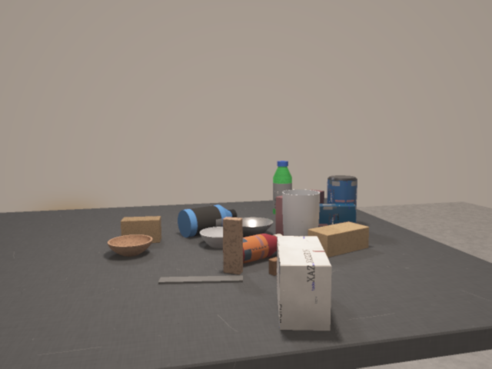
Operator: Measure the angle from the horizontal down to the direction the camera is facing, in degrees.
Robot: 8°
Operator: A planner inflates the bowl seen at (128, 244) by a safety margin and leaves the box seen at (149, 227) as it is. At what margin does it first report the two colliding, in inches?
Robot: 1 in
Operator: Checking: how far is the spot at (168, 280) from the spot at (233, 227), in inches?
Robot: 5 in
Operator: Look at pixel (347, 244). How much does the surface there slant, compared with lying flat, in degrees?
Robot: 90°
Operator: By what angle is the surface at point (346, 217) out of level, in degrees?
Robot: 90°
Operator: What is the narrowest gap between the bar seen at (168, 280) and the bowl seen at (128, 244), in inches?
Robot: 4 in
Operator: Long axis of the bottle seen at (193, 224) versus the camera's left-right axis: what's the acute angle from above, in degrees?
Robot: 38°
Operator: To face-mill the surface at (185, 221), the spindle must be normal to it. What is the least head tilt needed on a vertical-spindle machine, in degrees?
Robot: 90°
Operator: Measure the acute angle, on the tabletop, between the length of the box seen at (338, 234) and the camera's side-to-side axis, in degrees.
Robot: 32°
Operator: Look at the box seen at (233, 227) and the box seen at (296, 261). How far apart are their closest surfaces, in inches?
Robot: 3 in
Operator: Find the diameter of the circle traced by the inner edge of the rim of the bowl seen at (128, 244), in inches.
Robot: 3 in
